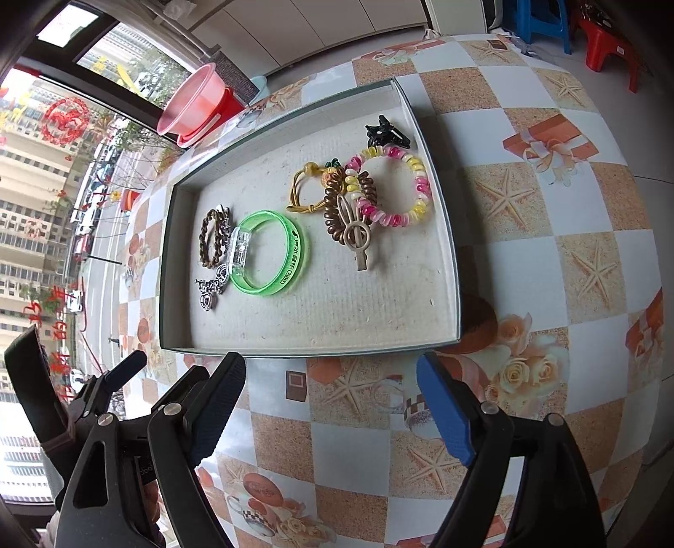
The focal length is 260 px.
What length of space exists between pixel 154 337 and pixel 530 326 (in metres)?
0.43

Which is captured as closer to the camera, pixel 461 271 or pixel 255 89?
pixel 461 271

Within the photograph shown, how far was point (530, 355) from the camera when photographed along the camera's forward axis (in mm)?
128

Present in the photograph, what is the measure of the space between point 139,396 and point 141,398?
0.039 feet

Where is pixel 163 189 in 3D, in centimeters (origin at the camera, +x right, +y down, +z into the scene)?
(-28.1, -16.5, 34.9)

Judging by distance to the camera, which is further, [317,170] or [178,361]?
[178,361]

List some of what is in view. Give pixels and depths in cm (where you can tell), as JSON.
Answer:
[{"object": "shallow grey tray", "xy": [176, 320], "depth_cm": 26.3}, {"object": "sunflower", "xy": [303, 184], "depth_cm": 21.7}, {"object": "green bangle", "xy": [295, 261]}, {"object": "braided brown bracelet", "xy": [206, 244]}, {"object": "beige clip", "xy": [356, 235], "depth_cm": 17.3}, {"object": "pink-yellow bead bracelet", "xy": [417, 197]}]

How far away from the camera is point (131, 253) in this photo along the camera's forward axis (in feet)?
1.28

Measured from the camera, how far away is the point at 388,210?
0.18 meters

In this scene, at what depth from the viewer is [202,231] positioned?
0.26 metres

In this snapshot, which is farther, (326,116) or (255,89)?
(255,89)

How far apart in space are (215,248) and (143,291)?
0.23 m

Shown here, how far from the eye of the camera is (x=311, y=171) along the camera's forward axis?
0.20 metres

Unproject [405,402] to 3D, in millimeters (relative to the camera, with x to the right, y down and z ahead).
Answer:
(52, 79, 162)

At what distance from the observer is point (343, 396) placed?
0.598 ft

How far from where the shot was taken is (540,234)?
13.3cm

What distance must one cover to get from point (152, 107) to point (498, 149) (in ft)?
4.51

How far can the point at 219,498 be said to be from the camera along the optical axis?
226 millimetres
